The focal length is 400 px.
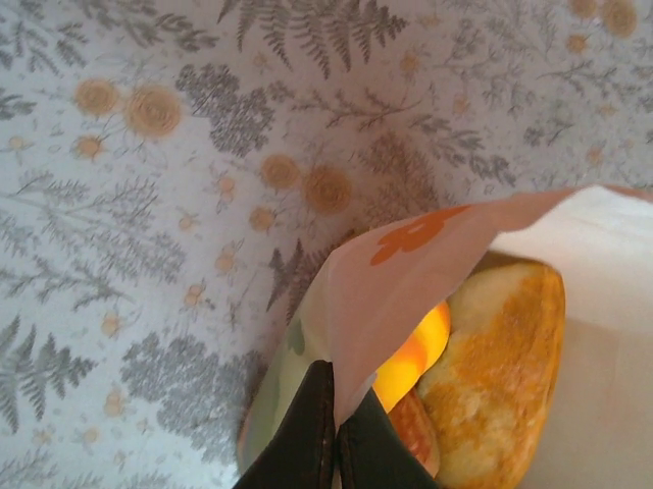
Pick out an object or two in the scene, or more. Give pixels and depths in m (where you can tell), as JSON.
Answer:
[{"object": "golden-brown loaf", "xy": [500, 378], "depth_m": 0.183}, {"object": "paper bag", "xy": [429, 256]}]

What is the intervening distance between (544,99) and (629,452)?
296 millimetres

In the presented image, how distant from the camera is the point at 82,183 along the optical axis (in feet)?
0.958

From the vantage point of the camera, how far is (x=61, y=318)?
0.287m

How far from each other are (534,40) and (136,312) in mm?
412

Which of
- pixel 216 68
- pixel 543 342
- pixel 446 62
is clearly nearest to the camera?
pixel 543 342

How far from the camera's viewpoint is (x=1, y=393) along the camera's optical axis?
0.915 ft

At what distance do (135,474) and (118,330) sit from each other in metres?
0.107

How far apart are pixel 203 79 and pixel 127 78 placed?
0.056 m

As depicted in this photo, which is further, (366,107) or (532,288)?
(366,107)

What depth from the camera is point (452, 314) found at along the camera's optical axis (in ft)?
0.647

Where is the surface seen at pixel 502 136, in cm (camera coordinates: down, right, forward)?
(-9.5, 15.5, 35.0)

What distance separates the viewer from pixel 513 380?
7.14 inches

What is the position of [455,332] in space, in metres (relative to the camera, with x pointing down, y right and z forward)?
(0.043, 0.063, 0.194)

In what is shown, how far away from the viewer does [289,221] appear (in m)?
0.316

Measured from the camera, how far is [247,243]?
310 millimetres

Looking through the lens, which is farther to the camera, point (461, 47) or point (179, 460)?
point (461, 47)

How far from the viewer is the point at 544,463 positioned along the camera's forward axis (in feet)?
0.631
